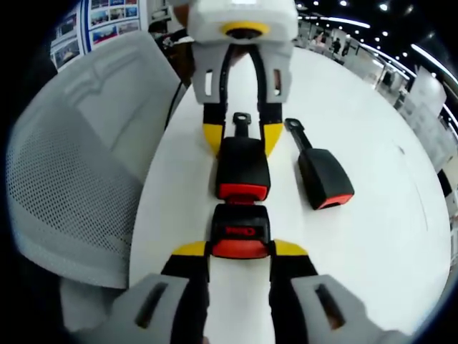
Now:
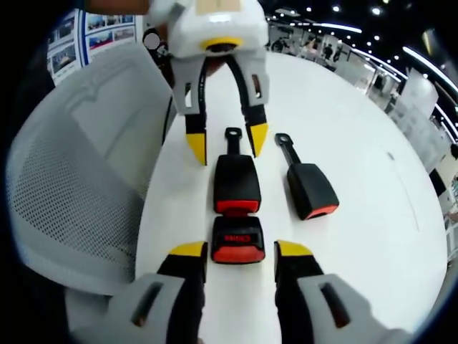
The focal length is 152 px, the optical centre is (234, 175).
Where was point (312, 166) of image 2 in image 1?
[325, 152]
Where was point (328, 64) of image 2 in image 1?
[337, 58]
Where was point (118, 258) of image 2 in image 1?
[117, 247]
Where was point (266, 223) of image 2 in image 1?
[274, 213]
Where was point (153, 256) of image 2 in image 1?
[151, 245]
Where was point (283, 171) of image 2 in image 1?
[294, 157]
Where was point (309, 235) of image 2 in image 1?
[321, 226]
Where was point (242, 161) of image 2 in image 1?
[251, 144]
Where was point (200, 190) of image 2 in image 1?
[204, 176]
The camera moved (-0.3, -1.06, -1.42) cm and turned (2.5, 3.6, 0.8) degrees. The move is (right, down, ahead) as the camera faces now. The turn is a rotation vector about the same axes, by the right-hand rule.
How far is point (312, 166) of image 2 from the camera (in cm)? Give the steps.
Same point in image 1: (325, 152)
Lens distortion: too large to triangulate
Depth by eye ≈ 18.8 cm
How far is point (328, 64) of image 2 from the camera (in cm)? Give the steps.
Same point in image 1: (337, 58)
Lens distortion: too large to triangulate
Depth by eye ≈ 294.7 cm
